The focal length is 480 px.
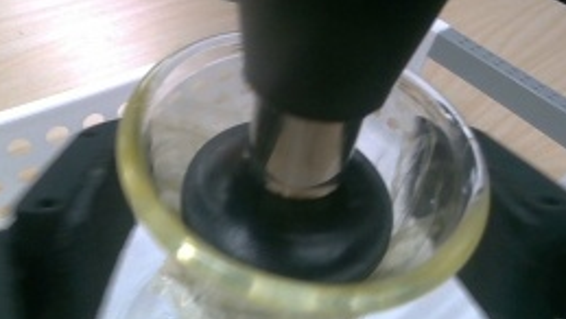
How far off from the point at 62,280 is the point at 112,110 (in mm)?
121

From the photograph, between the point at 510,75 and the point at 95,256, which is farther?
the point at 510,75

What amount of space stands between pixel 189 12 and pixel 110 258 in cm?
30.2

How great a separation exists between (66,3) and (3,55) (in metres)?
0.072

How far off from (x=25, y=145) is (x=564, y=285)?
16.1 cm

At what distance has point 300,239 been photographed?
64mm

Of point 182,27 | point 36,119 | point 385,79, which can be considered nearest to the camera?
point 385,79

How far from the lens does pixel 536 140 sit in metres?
0.308

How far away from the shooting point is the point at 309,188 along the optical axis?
2.47 inches

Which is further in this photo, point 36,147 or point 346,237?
point 36,147

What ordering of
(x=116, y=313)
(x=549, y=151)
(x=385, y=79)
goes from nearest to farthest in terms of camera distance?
(x=385, y=79), (x=116, y=313), (x=549, y=151)

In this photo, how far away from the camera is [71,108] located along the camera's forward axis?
16.5cm

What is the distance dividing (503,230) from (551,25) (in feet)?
1.324

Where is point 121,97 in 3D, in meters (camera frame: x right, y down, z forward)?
(-0.062, -0.024, 0.176)

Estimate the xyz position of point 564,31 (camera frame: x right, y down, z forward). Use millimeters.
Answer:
(229, -105, 406)

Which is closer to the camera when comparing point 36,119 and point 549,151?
point 36,119

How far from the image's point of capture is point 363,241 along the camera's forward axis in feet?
0.217

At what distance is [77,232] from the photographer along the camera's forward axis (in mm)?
67

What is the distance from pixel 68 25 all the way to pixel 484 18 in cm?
33.0

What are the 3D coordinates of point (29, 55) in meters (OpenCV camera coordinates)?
(-0.165, -0.067, 0.288)

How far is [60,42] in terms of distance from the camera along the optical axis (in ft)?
0.990

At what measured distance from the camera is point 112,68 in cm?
29.2

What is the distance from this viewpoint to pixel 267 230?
65mm
